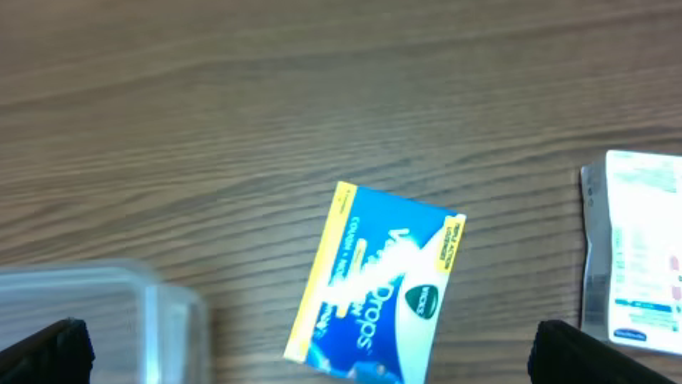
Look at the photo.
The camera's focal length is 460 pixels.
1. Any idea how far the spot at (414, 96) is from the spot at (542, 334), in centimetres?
26.0 centimetres.
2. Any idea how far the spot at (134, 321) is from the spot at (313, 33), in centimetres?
24.9 centimetres.
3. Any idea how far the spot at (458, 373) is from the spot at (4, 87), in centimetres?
41.6 centimetres.
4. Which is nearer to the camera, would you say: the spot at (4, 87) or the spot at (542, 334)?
The spot at (542, 334).
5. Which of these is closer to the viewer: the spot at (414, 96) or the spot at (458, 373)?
The spot at (458, 373).
